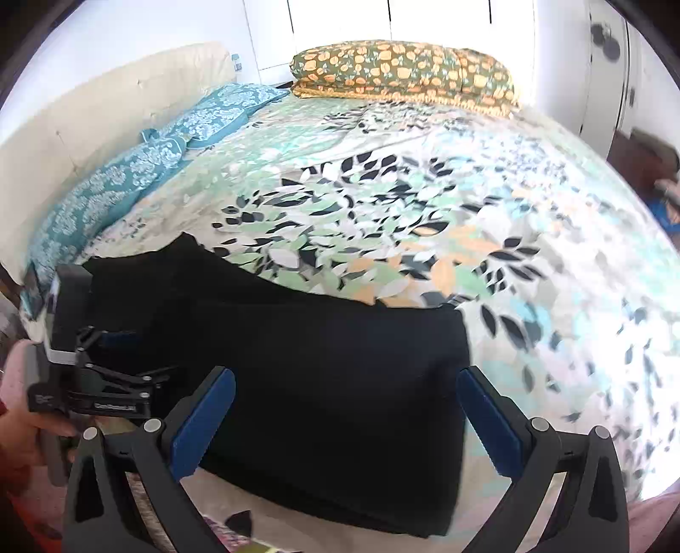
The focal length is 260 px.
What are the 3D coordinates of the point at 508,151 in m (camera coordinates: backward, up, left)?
(-0.463, 0.333, -0.388)

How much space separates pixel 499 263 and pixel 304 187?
334 mm

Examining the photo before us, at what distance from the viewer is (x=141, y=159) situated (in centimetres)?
56.2

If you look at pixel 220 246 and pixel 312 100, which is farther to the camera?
pixel 312 100

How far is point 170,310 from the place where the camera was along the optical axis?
0.257m

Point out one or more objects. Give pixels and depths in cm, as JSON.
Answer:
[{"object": "pants", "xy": [340, 374], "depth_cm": 19.8}]

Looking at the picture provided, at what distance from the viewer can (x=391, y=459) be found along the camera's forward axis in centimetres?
15.2

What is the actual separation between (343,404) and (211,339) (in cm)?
14.2

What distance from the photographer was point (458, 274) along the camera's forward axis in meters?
0.261

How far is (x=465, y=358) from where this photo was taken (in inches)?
7.45

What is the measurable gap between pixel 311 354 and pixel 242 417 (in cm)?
7.9

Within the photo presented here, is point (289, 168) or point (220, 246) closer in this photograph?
point (220, 246)

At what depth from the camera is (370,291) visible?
25.5cm

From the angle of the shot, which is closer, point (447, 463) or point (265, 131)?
point (447, 463)

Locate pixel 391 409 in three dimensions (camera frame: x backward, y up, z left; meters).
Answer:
(-0.176, -0.085, -0.035)

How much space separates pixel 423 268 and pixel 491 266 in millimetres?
83

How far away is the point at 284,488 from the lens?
0.144 m

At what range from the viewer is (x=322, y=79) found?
791 millimetres
